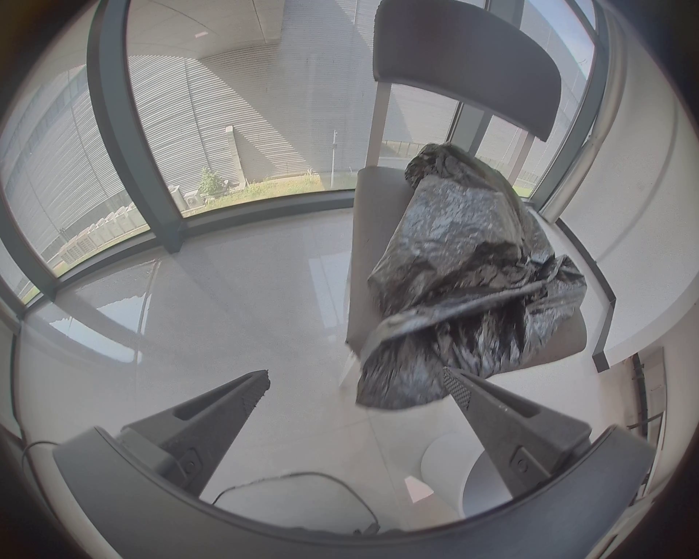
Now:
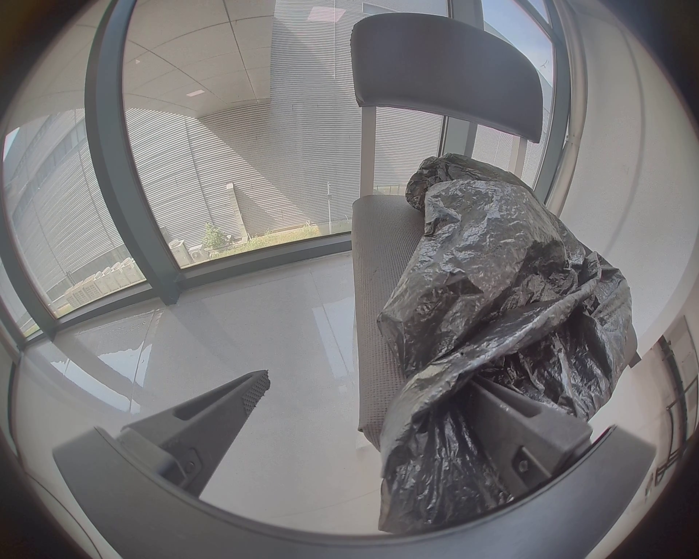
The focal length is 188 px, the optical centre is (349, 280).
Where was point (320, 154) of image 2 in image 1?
[329, 102]
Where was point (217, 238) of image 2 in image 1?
[214, 183]
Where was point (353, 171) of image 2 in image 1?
[363, 122]
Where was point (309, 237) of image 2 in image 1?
[311, 189]
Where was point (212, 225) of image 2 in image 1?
[209, 169]
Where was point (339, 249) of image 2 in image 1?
[340, 205]
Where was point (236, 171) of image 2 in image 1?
[236, 114]
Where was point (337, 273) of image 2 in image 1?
[336, 228]
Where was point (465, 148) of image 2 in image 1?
[483, 120]
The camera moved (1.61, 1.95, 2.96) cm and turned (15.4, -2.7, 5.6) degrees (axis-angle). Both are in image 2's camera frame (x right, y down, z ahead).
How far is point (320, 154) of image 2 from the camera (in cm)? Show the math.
In image 1: (329, 102)
Lens distortion: too large to triangulate
Estimated depth ≈ 70.7 cm
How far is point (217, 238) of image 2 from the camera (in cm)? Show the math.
In image 1: (214, 183)
Lens distortion: too large to triangulate
Estimated depth ≈ 74.6 cm
